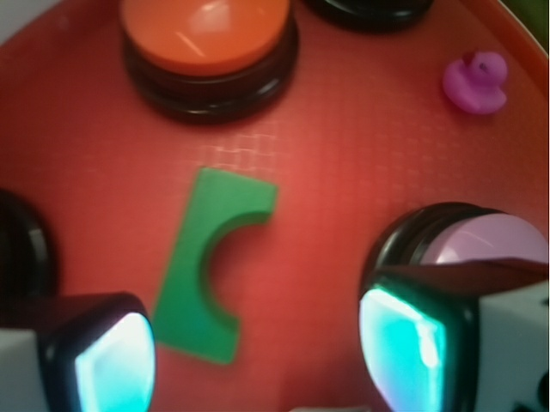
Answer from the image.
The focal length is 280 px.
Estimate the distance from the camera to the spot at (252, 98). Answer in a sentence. The spot at (252, 98) is at a depth of 129 mm.
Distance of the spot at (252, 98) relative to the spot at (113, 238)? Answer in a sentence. The segment joining the spot at (113, 238) and the spot at (252, 98) has a length of 88 mm.
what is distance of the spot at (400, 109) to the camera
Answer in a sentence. The spot at (400, 109) is at a depth of 144 mm.
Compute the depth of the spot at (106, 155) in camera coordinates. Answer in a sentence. The distance between the lens and the spot at (106, 155) is 130 mm.
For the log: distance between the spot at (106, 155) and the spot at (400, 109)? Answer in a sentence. The distance of the spot at (106, 155) from the spot at (400, 109) is about 148 mm.
